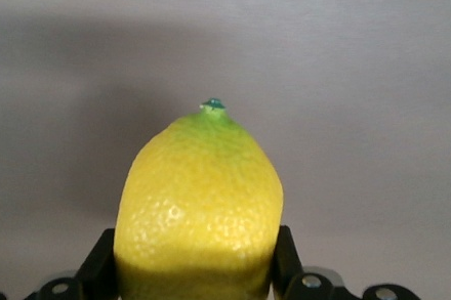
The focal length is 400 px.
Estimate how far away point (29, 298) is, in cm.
11.5
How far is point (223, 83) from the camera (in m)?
0.247
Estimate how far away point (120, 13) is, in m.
0.236
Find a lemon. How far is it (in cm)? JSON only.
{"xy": [201, 210], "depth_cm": 11.9}
